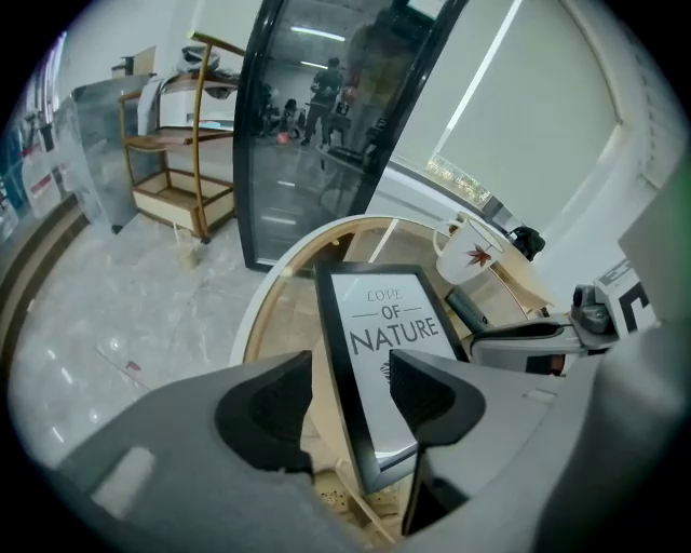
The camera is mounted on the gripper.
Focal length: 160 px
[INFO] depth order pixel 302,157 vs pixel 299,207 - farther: pixel 299,207
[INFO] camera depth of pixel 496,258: 18.2cm
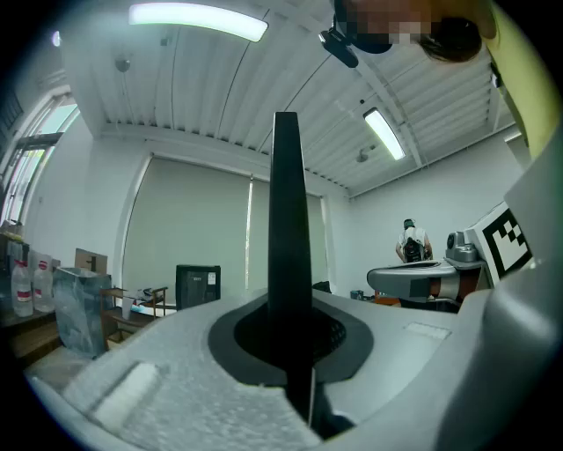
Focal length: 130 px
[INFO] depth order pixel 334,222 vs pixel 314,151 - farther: pixel 334,222
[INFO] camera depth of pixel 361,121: 142.8cm
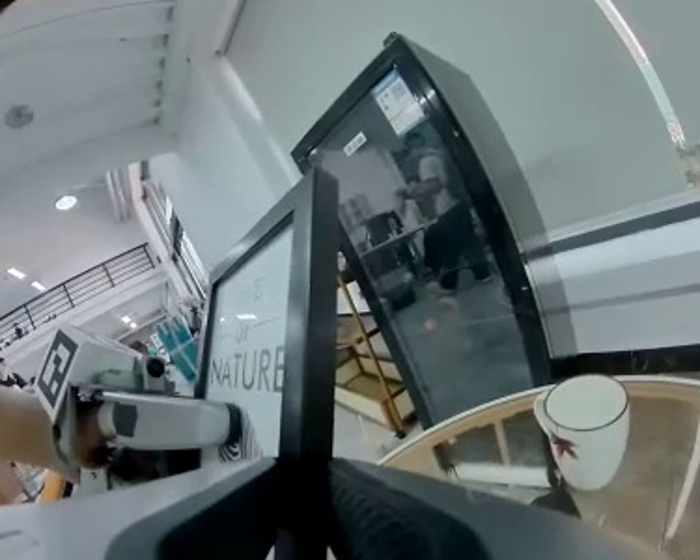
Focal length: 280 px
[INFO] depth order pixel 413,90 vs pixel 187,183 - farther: pixel 187,183
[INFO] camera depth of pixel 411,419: 105.3cm
